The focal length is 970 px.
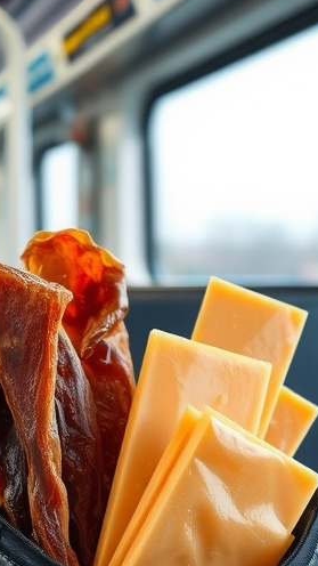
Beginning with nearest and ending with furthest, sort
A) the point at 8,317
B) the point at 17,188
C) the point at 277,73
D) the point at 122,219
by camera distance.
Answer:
the point at 8,317 → the point at 17,188 → the point at 277,73 → the point at 122,219

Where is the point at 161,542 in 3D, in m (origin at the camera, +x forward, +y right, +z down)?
(0.44, 0.00, 0.12)

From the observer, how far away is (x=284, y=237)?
4.29 meters

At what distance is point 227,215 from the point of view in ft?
16.0

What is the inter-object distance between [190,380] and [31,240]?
0.13 metres

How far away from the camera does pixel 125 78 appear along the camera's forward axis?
559cm

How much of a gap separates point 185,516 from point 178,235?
196 inches

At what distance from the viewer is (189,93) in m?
5.17

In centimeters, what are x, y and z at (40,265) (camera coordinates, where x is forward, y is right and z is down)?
(53, -7, -1)

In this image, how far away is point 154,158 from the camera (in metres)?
5.63

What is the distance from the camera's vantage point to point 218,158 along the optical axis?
4.93 metres

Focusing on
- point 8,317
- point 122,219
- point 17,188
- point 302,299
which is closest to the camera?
point 8,317

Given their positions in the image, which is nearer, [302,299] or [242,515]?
[242,515]

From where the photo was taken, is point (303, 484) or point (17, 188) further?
point (17, 188)

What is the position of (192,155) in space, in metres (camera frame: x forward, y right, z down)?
(5.16, 0.17, -0.67)

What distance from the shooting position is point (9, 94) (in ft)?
9.88

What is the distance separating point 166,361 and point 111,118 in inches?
212

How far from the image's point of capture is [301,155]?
4152 millimetres

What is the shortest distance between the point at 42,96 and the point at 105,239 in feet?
3.56

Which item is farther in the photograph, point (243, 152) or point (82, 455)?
point (243, 152)

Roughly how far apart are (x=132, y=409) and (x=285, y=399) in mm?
114

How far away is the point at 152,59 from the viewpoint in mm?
5240

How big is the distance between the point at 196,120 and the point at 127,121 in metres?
0.65
